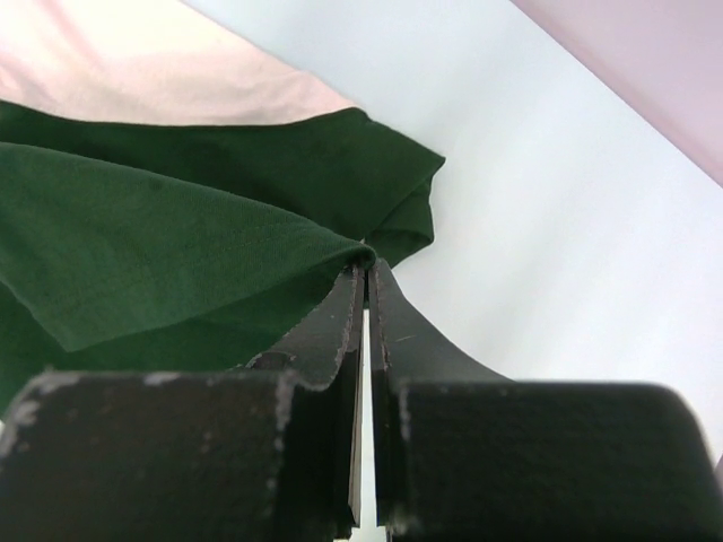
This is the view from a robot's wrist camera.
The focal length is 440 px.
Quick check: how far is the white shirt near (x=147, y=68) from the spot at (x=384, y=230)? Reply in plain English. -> Straight-line distance, the white shirt near (x=147, y=68) to the spot at (x=384, y=230): 205 millimeters.
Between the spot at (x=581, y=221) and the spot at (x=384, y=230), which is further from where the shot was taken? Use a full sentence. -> As for the spot at (x=384, y=230) and the spot at (x=581, y=221), the farther away is the spot at (x=581, y=221).
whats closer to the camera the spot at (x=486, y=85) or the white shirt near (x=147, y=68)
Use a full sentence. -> Of the white shirt near (x=147, y=68) and the spot at (x=486, y=85), the one nearer the lens is the white shirt near (x=147, y=68).
